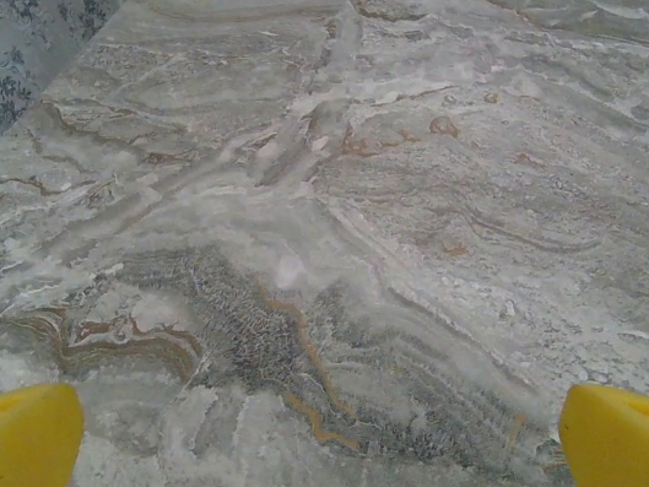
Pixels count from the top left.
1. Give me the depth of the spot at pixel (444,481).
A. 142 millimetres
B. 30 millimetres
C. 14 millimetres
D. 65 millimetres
A.
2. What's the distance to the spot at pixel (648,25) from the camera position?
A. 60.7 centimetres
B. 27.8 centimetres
B.
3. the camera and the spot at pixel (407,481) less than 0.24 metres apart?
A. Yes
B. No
A.
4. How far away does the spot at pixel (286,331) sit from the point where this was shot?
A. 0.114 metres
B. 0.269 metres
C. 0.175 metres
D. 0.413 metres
C.
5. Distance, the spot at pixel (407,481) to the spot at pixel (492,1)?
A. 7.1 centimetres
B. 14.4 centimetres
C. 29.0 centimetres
C.
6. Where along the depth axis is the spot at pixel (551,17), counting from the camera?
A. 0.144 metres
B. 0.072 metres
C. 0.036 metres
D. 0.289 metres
D.
